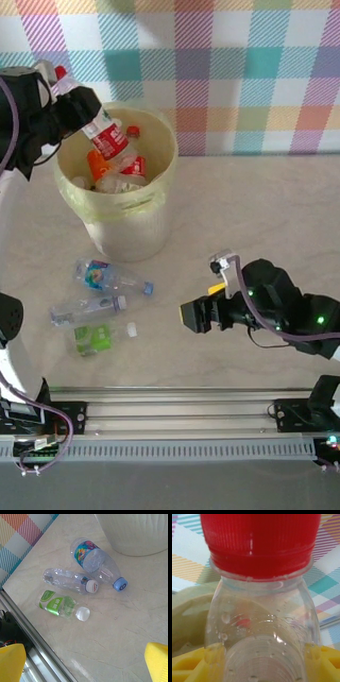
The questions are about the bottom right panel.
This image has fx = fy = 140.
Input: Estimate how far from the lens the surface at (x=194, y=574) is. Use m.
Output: 0.417 meters.
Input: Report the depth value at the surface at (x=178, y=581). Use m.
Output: 0.438 meters.
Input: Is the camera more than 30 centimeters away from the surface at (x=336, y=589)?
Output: Yes.
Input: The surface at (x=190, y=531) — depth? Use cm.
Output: 30.6 centimeters.
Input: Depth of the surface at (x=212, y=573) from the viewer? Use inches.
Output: 16.4 inches.
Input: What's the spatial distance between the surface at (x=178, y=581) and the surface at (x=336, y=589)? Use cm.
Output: 57.6 centimeters.
